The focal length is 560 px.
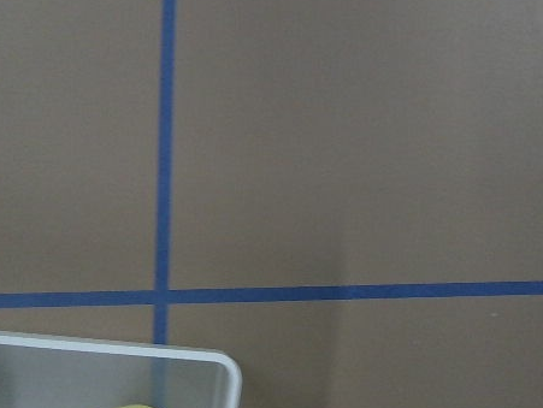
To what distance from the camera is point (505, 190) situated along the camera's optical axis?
39.2 centimetres

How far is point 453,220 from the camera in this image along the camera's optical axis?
0.39m

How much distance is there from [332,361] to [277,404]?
4.7 cm

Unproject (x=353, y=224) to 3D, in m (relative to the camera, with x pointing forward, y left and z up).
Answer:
(0.386, -0.057, -0.014)

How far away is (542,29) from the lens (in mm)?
410

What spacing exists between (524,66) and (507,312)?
0.18 metres

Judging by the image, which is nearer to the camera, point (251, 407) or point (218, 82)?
point (251, 407)

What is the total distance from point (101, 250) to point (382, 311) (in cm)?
19.4

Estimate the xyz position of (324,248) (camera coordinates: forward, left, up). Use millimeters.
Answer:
(383, -36, -31)

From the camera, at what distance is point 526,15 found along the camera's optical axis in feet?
1.35

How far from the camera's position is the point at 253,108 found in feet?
1.30

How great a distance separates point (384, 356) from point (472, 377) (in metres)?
0.06

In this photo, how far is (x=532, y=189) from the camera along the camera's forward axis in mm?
392

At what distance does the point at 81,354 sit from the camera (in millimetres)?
367

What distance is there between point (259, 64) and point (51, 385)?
0.845 feet

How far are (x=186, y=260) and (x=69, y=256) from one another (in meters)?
0.08

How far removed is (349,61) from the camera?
1.319 ft

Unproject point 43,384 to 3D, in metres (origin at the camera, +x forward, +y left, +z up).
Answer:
(0.364, 0.148, -0.118)

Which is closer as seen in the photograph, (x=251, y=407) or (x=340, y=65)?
(x=251, y=407)

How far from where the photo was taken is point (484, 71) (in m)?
0.40

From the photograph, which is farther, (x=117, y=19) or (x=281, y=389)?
(x=117, y=19)
